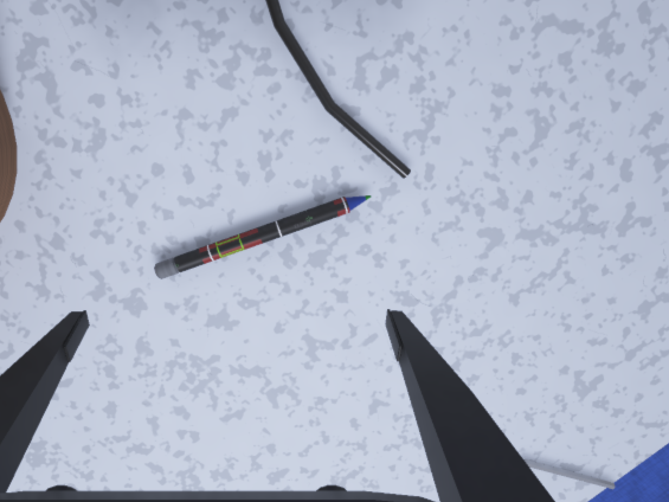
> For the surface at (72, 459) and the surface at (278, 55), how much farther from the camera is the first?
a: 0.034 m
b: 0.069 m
a: 0.034 m
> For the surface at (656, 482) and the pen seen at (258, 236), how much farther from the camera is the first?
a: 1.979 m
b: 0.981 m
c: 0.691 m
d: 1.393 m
b: 0.981 m
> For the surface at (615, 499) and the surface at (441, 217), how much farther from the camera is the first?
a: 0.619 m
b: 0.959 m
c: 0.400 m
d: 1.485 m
b: 0.959 m
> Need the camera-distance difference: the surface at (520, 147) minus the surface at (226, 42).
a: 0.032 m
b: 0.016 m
a: 0.032 m
